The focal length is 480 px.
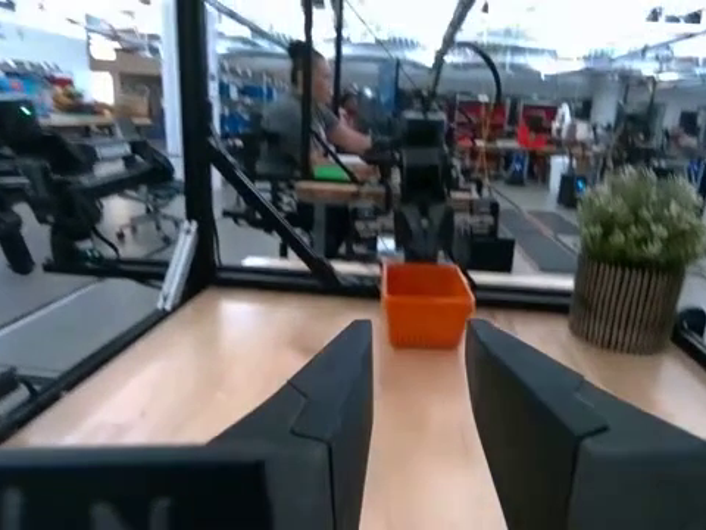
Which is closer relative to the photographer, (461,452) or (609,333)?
(461,452)

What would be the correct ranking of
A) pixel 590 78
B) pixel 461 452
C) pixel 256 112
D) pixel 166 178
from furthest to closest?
pixel 590 78
pixel 256 112
pixel 166 178
pixel 461 452

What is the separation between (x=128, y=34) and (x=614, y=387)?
13.359ft

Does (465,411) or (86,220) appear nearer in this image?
(465,411)

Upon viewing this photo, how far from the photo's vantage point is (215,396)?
0.479 meters

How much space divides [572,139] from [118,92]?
380.1cm

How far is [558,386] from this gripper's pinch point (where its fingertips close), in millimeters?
40

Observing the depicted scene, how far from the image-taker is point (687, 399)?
49.7 cm

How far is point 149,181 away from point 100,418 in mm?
573

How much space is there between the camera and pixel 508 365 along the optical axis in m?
0.079

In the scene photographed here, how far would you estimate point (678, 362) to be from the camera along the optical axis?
581 millimetres

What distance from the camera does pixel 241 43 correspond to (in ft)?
10.884

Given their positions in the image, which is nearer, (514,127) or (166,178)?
(166,178)

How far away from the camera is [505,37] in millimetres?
3881

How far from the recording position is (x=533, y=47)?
3.893 meters

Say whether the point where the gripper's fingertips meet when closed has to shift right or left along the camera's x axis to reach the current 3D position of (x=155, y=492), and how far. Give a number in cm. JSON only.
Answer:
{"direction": "left", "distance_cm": 3.2}

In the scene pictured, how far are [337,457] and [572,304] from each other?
2.265ft

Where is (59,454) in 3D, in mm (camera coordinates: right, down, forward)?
(-21, 13, 35)

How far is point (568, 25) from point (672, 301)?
159.25 inches

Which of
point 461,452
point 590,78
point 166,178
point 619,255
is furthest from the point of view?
point 590,78

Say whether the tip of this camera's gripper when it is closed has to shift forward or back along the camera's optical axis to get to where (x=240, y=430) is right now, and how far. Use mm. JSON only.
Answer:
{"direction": "back", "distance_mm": 48}

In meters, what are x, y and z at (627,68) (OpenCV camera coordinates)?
(2.373, -1.699, 3.904)

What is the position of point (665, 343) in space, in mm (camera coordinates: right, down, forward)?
(422, 106, 606)

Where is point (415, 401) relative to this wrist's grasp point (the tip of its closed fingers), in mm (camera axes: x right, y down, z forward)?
(47, 121, 376)

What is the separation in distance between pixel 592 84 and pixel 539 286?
4.033 m

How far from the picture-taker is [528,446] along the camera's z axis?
2.78 inches

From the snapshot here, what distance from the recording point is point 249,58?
10.957 feet
